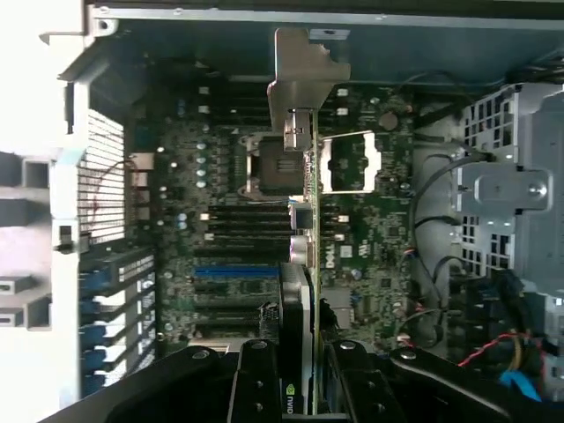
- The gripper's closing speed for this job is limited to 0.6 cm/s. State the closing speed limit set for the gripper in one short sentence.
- The gripper's closing speed is limited to 0.6 cm/s.
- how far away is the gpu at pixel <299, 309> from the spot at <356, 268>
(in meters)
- Straight line: 0.274 m.
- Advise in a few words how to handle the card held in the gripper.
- Hold it gently by its edges.
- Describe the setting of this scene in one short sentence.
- The gripper is working over the inside of an open computer case.
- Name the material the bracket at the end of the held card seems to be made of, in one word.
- Metal
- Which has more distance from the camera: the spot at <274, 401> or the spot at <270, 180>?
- The spot at <270, 180> is further.
